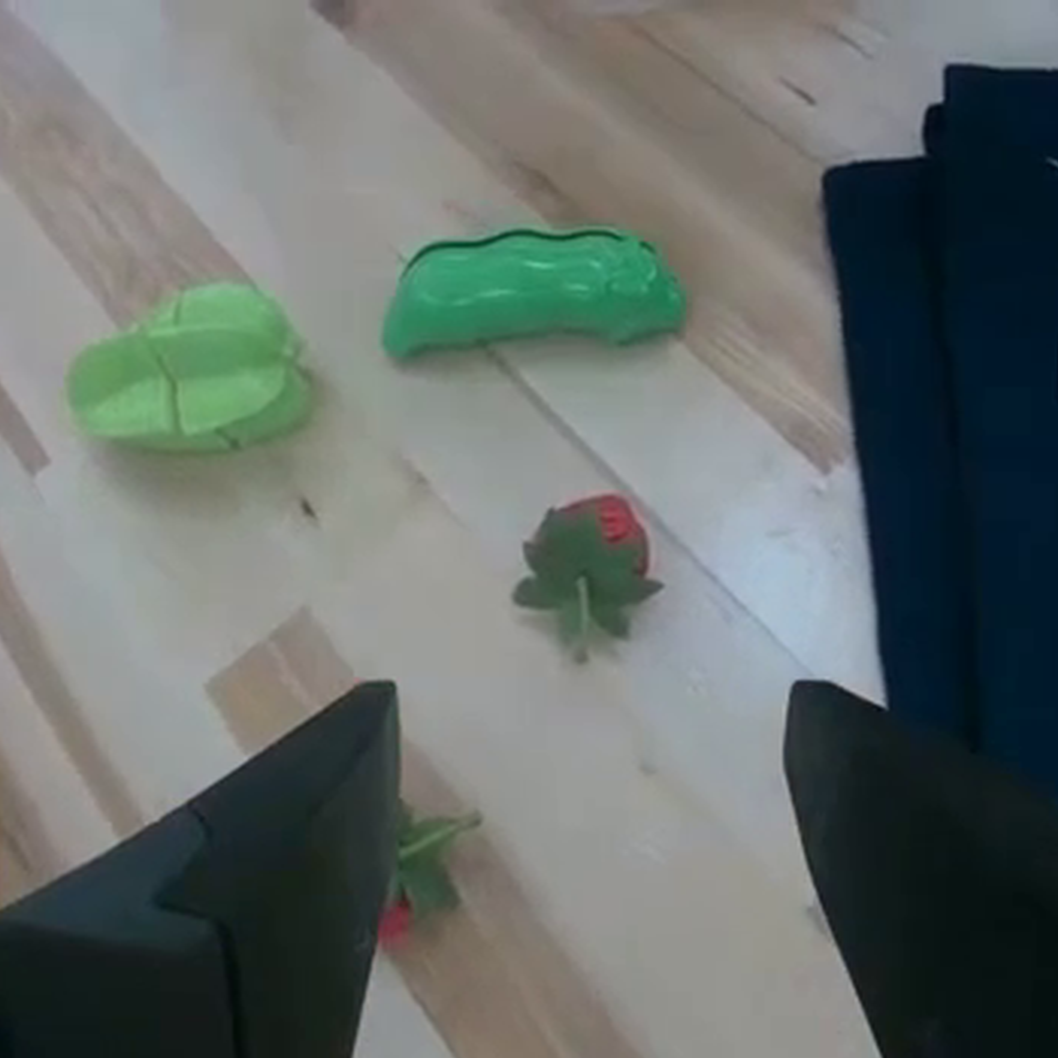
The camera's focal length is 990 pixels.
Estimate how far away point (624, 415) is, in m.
0.300
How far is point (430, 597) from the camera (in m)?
0.290
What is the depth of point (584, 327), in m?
0.300
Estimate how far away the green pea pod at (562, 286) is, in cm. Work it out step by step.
Real size ≈ 8.5 cm
Endpoints: (394, 298), (674, 279)
Size in the image = √((674 - 394)² + (298 - 279)²) = 281 px
Depth = focal length · real size / size in the image = 990 · 8.5 / 281 = 29.9 cm
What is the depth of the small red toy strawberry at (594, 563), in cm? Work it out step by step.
Real size ≈ 3.3 cm
Endpoints: (554, 609), (637, 517)
Size in the image = √((637 - 554)² + (609 - 517)²) = 124 px
Depth = focal length · real size / size in the image = 990 · 3.3 / 124 = 26.3 cm
